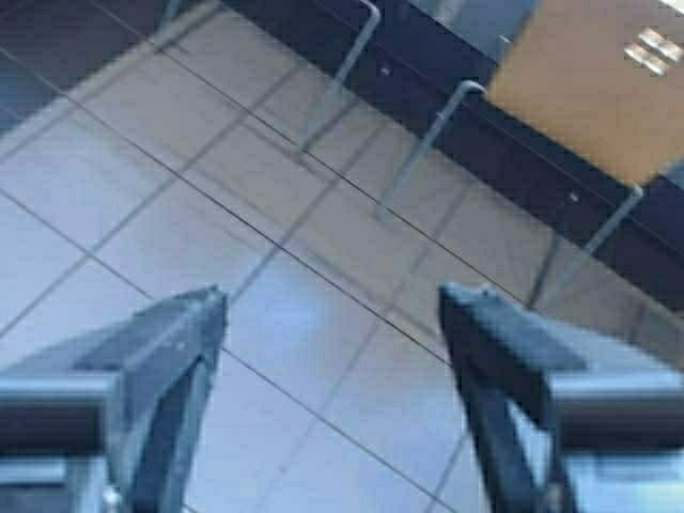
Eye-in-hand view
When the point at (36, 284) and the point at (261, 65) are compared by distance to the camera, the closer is the point at (36, 284).
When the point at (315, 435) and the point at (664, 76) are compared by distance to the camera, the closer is the point at (664, 76).
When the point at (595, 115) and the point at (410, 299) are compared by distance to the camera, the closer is the point at (595, 115).
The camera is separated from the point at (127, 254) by 1.43 m.
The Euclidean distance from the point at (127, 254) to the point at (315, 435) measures 0.52 m.
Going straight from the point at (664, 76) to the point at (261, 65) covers 1.01 m.
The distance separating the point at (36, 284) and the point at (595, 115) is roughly 1.08 m.
